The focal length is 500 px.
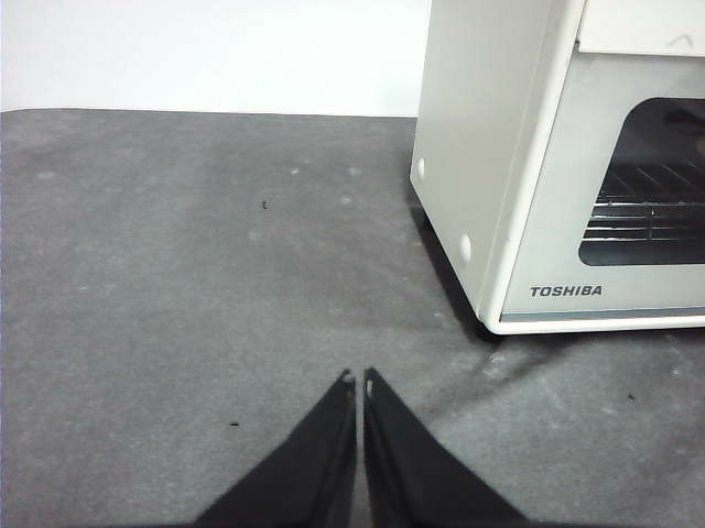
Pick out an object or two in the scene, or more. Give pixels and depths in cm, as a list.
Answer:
- TOSHIBA toaster oven (518, 198): 23.5 cm

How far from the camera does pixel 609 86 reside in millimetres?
209

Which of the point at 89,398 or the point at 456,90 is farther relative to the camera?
the point at 456,90

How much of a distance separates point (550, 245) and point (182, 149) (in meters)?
0.439

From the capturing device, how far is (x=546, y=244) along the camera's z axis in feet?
0.829

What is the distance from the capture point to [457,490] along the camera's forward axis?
72 millimetres

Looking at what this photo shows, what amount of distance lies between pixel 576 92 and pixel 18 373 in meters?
0.311

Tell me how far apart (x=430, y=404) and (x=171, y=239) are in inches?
9.64

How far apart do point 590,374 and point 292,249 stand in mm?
227

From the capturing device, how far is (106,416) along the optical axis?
0.251m

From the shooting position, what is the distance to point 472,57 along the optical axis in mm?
285

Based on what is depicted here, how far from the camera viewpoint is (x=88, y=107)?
64.9cm

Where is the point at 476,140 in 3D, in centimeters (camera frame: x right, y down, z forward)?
(6.5, -7.0, 28.3)

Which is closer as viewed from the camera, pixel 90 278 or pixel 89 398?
pixel 89 398

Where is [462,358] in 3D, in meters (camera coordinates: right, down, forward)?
(0.060, 0.056, 0.299)

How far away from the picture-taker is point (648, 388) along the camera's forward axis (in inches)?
11.29

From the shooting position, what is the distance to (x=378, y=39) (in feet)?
2.090

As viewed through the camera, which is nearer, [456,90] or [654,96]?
[654,96]
